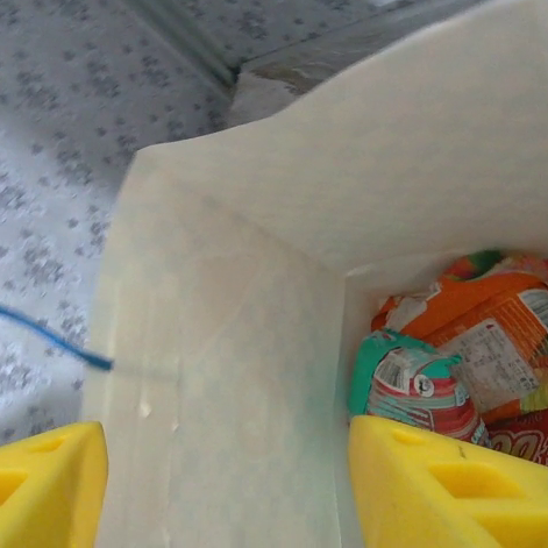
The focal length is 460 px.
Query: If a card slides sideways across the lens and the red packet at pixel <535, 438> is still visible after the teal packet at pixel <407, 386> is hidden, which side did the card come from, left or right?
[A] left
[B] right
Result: A
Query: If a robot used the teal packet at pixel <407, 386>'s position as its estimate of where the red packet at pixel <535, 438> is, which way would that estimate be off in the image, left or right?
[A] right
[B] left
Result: B
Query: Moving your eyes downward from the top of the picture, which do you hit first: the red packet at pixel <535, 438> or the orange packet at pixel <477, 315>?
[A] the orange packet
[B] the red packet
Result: A
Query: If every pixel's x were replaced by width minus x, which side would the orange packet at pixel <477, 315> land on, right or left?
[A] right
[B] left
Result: B
